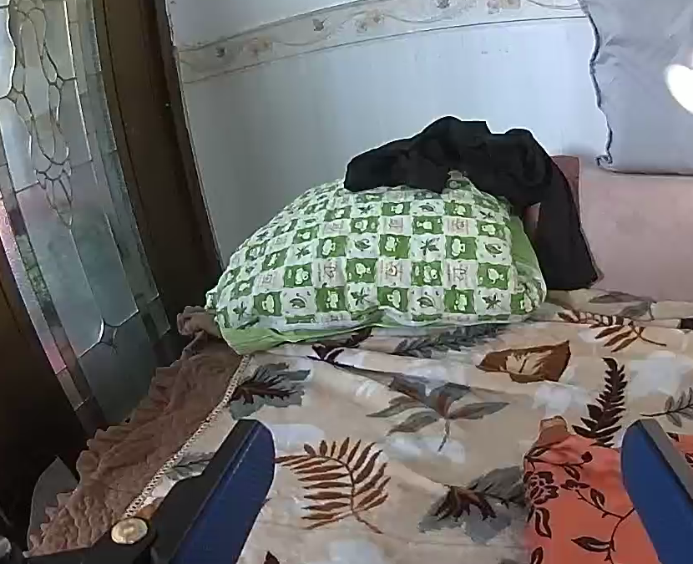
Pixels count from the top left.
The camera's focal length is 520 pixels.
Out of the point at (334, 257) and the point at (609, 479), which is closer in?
Between the point at (334, 257) and the point at (609, 479), the one more in the foreground is the point at (609, 479).
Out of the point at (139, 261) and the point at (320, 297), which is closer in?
Between the point at (139, 261) and the point at (320, 297), the one more in the foreground is the point at (320, 297).
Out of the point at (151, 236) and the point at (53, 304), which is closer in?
Between the point at (151, 236) and the point at (53, 304), the one more in the foreground is the point at (53, 304).
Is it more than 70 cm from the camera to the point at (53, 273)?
Yes.
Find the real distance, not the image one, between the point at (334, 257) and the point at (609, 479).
Measured point to point, the point at (334, 257) and the point at (609, 479) are 49.3 cm apart.
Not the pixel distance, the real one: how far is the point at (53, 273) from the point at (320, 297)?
The actual distance between the point at (53, 273) and the point at (320, 297) is close to 61.6 cm.
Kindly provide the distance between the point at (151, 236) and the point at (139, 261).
The distance from the point at (151, 236) to the point at (139, 261) is 7.2 cm.
